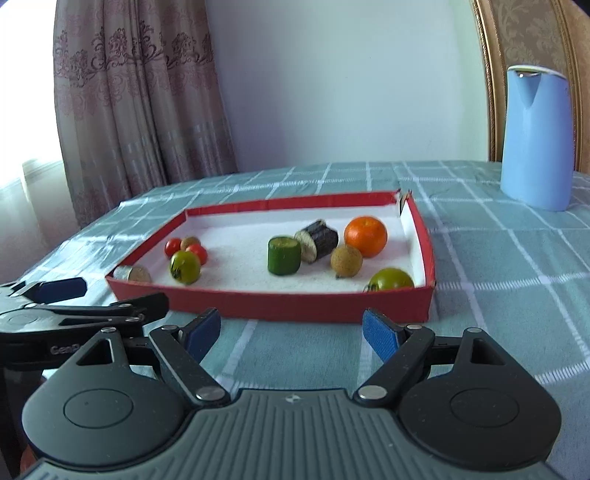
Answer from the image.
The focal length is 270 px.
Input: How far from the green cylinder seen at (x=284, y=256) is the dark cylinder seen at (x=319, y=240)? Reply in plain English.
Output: The actual distance between the dark cylinder seen at (x=319, y=240) and the green cylinder seen at (x=284, y=256) is close to 3.7 centimetres.
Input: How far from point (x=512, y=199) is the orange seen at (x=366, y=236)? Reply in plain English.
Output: The actual distance between the orange seen at (x=366, y=236) and point (x=512, y=199) is close to 31.4 centimetres.
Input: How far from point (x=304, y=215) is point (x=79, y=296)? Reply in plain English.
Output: The actual distance between point (x=79, y=296) and point (x=304, y=215) is close to 28.6 centimetres.
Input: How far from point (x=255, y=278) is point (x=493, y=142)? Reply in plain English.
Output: The actual distance between point (x=493, y=142) and point (x=255, y=278) is close to 94.3 centimetres.
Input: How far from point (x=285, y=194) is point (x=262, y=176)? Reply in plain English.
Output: The actual distance between point (x=262, y=176) and point (x=285, y=194) is close to 19.6 centimetres.
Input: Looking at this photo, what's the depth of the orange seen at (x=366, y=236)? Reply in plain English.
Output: The orange seen at (x=366, y=236) lies at roughly 26.0 centimetres from the camera.
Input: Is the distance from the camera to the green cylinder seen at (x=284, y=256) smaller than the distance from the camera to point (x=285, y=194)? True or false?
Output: true
